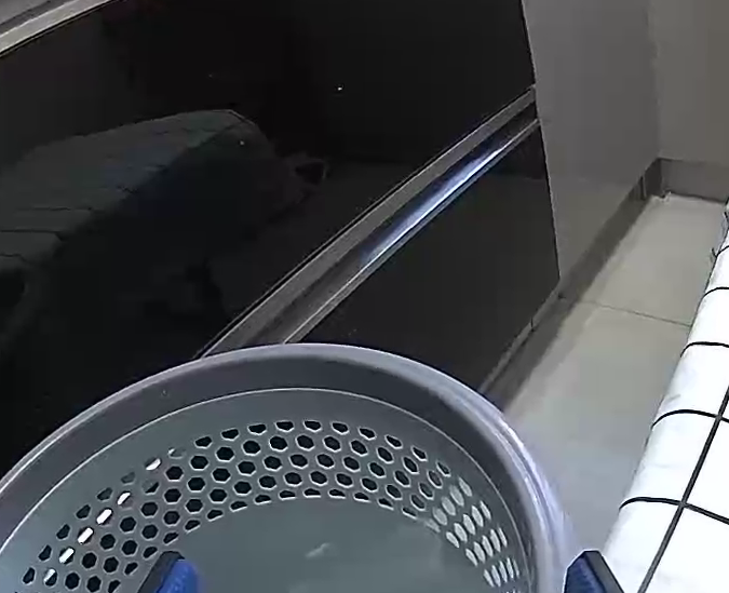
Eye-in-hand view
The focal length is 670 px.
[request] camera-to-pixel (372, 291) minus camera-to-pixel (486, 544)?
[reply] ~34.4 cm
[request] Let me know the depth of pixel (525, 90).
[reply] ~76.0 cm
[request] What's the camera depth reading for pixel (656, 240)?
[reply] ~113.5 cm
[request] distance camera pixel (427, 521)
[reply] ~30.2 cm
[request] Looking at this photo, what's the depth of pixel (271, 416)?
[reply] ~31.4 cm
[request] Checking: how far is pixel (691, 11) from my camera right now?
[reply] ~101.4 cm
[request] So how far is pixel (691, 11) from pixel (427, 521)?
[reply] ~110.1 cm
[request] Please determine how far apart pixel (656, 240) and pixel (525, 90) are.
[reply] ~52.4 cm
